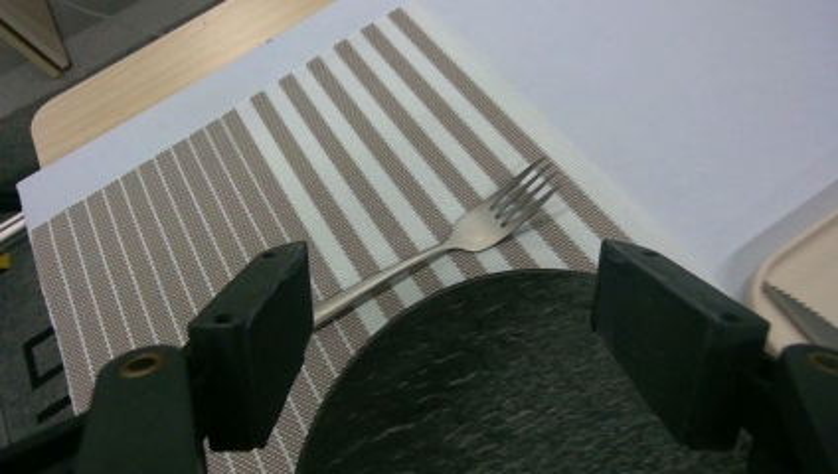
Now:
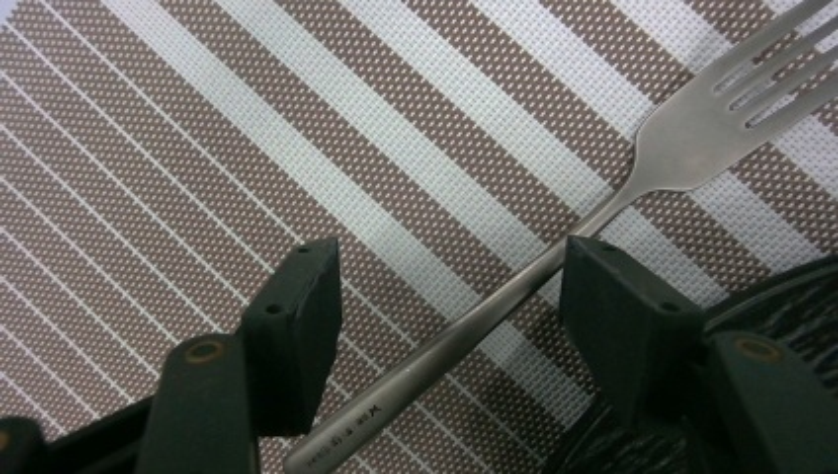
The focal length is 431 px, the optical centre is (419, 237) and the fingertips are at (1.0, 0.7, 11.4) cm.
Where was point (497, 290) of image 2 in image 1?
[371, 277]
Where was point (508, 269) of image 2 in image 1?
[378, 268]
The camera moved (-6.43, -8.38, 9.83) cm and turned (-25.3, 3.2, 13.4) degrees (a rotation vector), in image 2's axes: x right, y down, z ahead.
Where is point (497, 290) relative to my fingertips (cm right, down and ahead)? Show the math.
In image 1: (371, 277)
Lens distortion: small
Without the rotation = (371, 277) rotated by (25.3, -3.2, -13.4) degrees = (331, 96)
Shift in y = 96 - 290 = -194 px
Pixels from centre = 96 - 237 = -141 px
Depth = (focal length · move down - pixels from centre · move ahead) / shift = (431 · (-8.38) - (-141) · 9.83) / (-194) = (-3611.78 - (-1386.03)) / (-194) = -2225.75 / (-194) = 11.5 cm
Right of the camera = (x - centre x) · depth / focal length = (497 - 419) · 11.5 / 431 = 2.1 cm
Down from the camera = (y - centre y) · depth / focal length = (290 - 237) · 11.5 / 431 = 1.4 cm
From the fingertips = (right, down, depth) - fingertips = (2.1, 1.4, 11.5) - (1.0, 0.7, 11.4) = (1.1, 0.7, 0.1) cm
If I closed now, would that point be between the fingertips? yes
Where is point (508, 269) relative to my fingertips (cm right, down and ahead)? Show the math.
In image 1: (378, 268)
Lens distortion: small
Without the rotation = (378, 268) rotated by (25.3, -3.2, -13.4) degrees = (335, 84)
Shift in y = 84 - 269 = -185 px
Pixels from centre = 84 - 237 = -153 px
Depth = (focal length · move down - pixels from centre · move ahead) / shift = (431 · (-8.38) - (-153) · 9.83) / (-185) = (-3611.78 - (-1503.99)) / (-185) = -2107.79 / (-185) = 11.4 cm
Right of the camera = (x - centre x) · depth / focal length = (508 - 419) · 11.4 / 431 = 2.4 cm
Down from the camera = (y - centre y) · depth / focal length = (269 - 237) · 11.4 / 431 = 0.8 cm
From the fingertips = (right, down, depth) - fingertips = (2.4, 0.8, 11.4) - (1.0, 0.7, 11.4) = (1.4, 0.1, 0.0) cm
If I closed now, would that point be between the fingertips? yes
